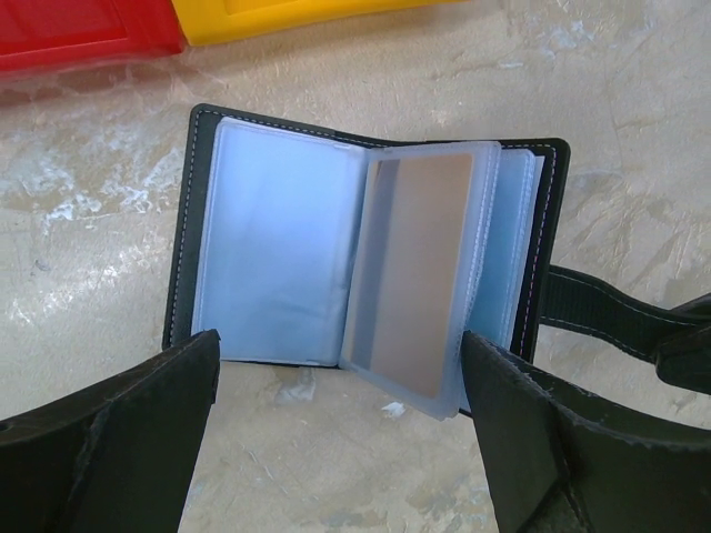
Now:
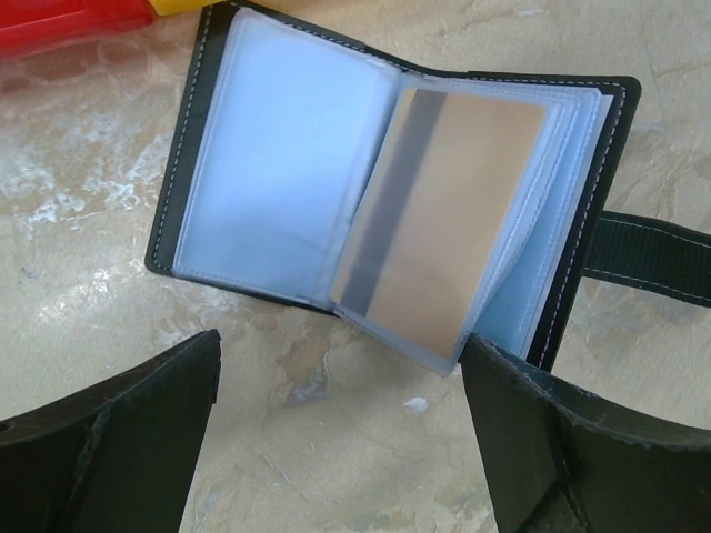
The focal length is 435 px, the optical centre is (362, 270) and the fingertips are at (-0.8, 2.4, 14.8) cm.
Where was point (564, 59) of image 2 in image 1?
[539, 107]
